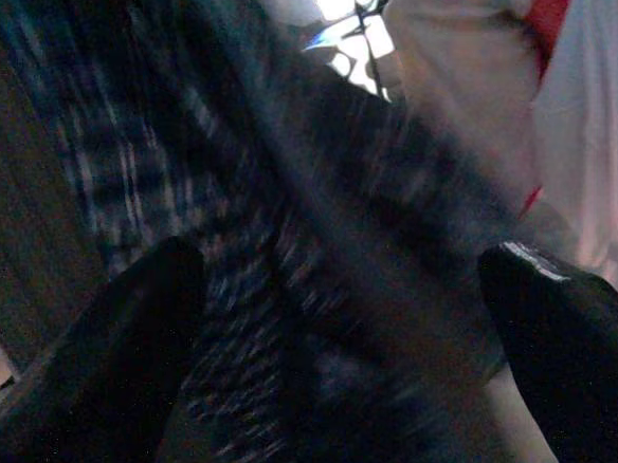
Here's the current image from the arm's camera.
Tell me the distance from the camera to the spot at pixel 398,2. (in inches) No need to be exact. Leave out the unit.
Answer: 20
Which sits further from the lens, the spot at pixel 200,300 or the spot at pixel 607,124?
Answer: spot at pixel 607,124
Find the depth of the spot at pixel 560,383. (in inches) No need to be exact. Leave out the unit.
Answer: 3
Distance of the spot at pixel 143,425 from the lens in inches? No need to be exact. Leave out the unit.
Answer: 3
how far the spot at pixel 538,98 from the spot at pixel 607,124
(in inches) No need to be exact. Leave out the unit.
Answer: 4
